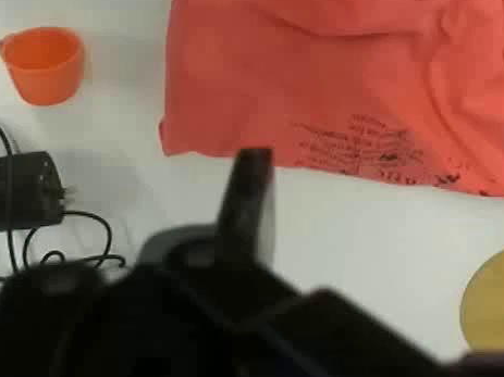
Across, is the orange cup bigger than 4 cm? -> yes
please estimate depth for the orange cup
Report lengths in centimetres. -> 59.5
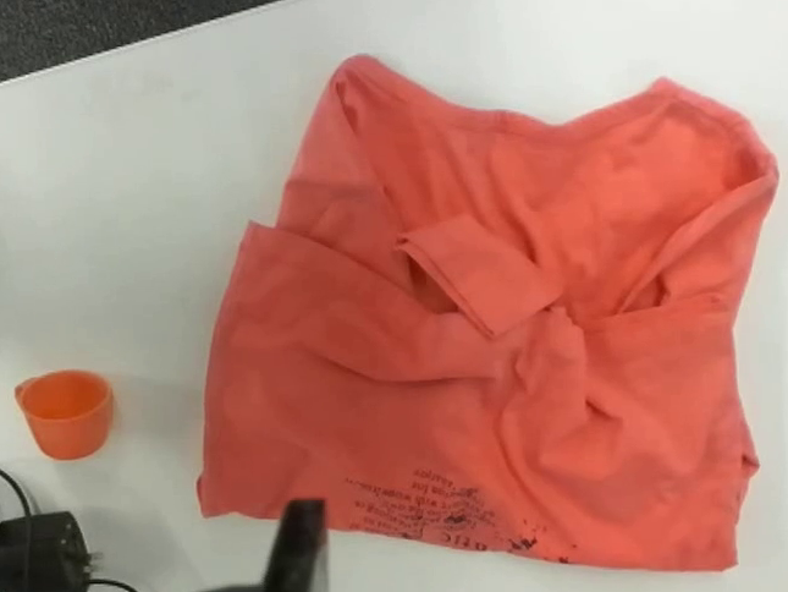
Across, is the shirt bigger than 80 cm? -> no
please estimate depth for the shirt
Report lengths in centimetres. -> 59.8
